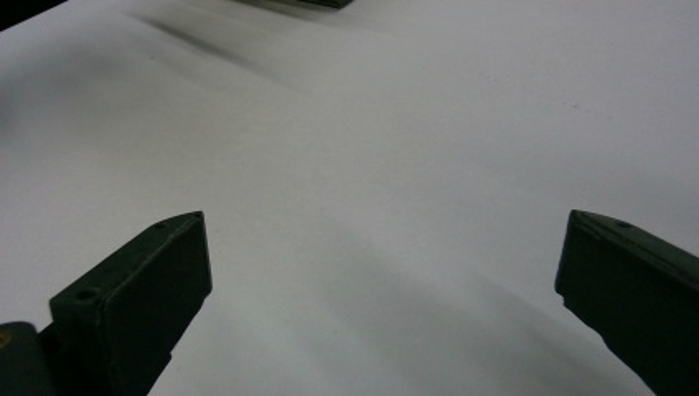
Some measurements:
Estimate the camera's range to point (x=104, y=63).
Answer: 0.377 m, roughly.
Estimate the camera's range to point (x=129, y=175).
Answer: 0.261 m, roughly.
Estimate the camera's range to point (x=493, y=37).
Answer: 0.283 m, roughly.
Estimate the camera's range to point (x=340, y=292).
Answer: 0.178 m, roughly.
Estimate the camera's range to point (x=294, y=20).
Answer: 0.357 m, roughly.
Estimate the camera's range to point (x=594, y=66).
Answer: 0.243 m, roughly.
